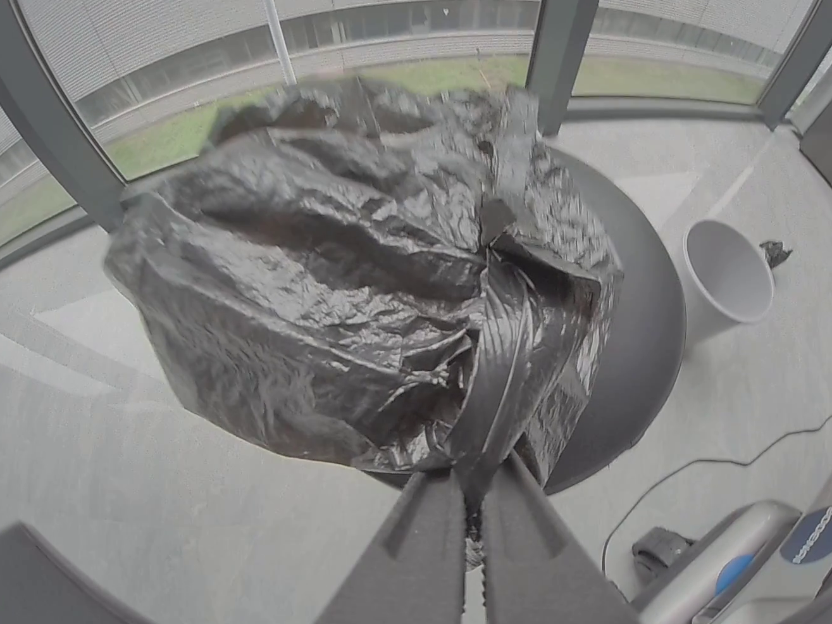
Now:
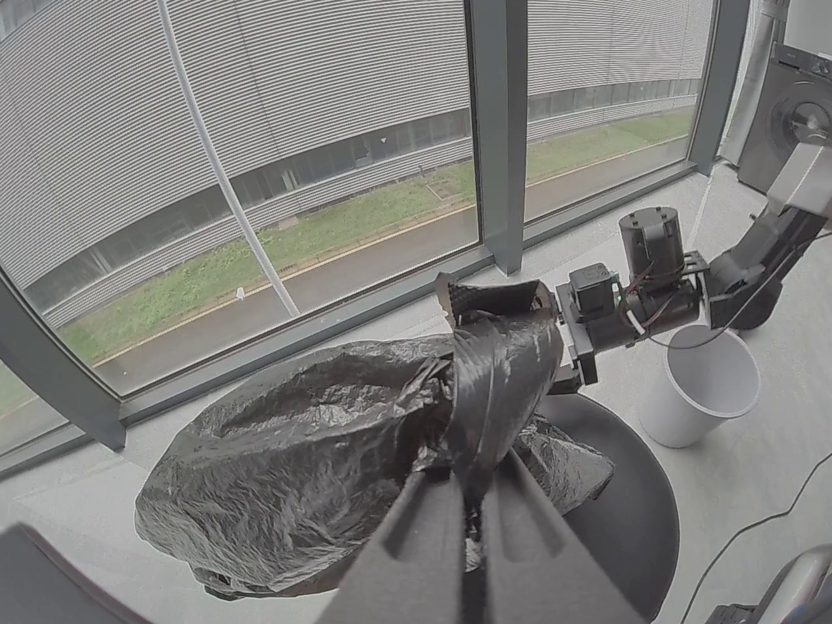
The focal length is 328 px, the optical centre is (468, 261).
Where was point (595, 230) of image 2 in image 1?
[644, 132]
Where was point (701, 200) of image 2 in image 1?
[759, 151]
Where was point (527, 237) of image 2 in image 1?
[571, 108]
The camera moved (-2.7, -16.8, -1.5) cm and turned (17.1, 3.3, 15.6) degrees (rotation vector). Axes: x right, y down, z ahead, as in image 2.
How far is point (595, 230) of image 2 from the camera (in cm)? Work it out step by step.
In image 1: (644, 132)
Lens distortion: too large to triangulate
Estimated depth ≈ 124.2 cm
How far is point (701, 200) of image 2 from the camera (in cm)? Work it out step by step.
In image 1: (759, 151)
Lens distortion: too large to triangulate
Estimated depth ≈ 137.2 cm
